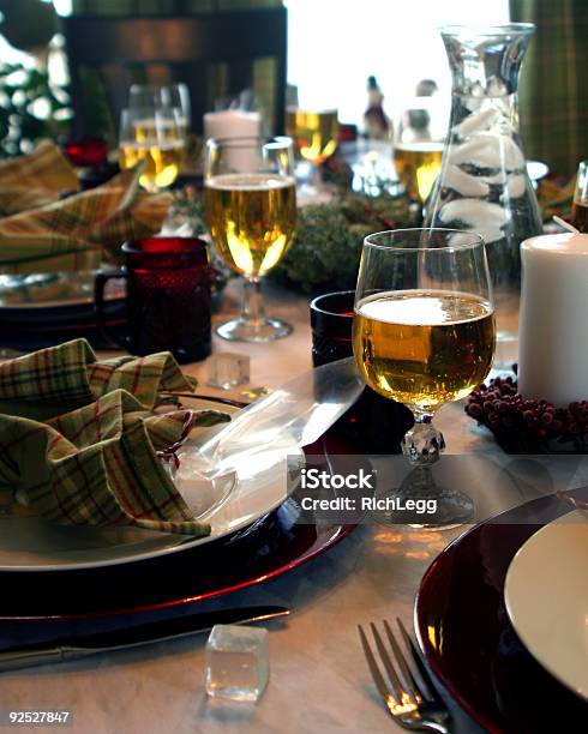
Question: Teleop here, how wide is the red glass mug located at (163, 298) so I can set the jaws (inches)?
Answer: 3.1 in

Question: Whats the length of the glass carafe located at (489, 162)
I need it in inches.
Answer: Around 9.0 in, longest side.

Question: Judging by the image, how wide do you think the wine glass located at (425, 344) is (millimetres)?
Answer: Probably around 75 mm.

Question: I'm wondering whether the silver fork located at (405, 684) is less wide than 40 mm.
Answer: yes

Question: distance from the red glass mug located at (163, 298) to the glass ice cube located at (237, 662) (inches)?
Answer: Around 17.7 in.

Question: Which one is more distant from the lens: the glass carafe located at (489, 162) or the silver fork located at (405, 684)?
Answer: The more distant is the glass carafe.

